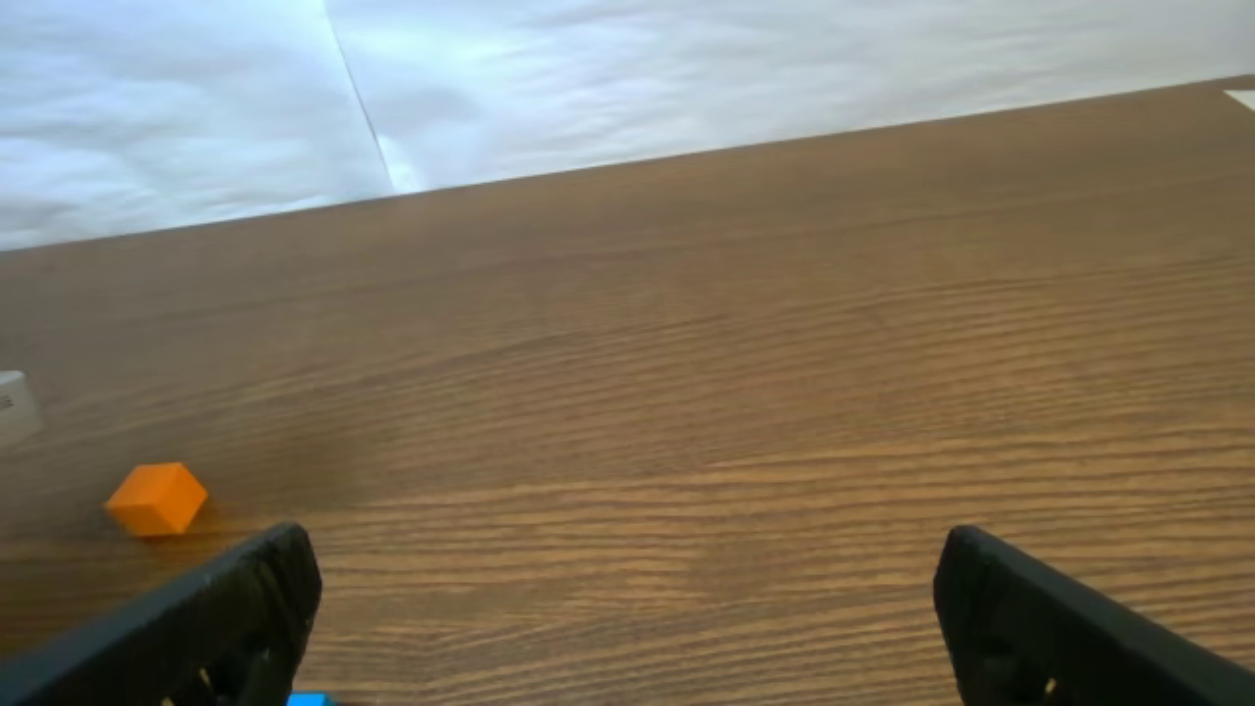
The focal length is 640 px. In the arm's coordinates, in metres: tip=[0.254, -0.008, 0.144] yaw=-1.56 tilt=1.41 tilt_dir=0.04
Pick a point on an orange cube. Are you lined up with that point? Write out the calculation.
Orange cube: at (155, 495)
Spot straight below the gripper: below the picture
Error right in the picture: about -0.257 m
Error up in the picture: about 0.145 m
Picture right, in the arm's axes = (cos(yaw), sin(yaw)) = (cos(-1.56), sin(-1.56)) = (0.011, -1.000)
Picture up, in the arm's axes = (-sin(yaw), cos(yaw)) = (1.000, 0.011)
Move = error right * picture right + error up * picture up = -0.257 * (0.011, -1.000) + 0.145 * (1.000, 0.011) = (0.142, 0.259) m
Goal = tip + move = (0.254, -0.008) + (0.142, 0.259) = (0.396, 0.251) m
Distance to move = sqrt(0.142^2 + 0.259^2) = 0.295 m
Lined up (within 0.02 m)? 0.295 >= 0.02, so no
